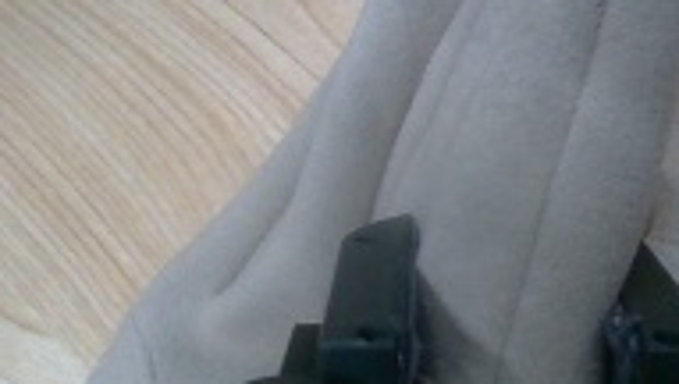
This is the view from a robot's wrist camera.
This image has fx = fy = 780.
Query: In this picture, how far from the camera is the glove at (531, 94) (centimetres)?
Result: 8.7 cm
Query: Is it more than 40 cm from the camera to the point at (275, 58)?
Result: nope
Query: Tell me the distance between the camera and the point at (389, 129). Give it in centimetres.
Result: 12.8 cm
Query: In three-dimensional space, how far apart are the glove at (531, 94) and the point at (275, 58) (centimetres)?
Result: 9.3 cm
Query: What's the camera depth reading for the point at (222, 69) (centimetres)?
Result: 17.4 cm
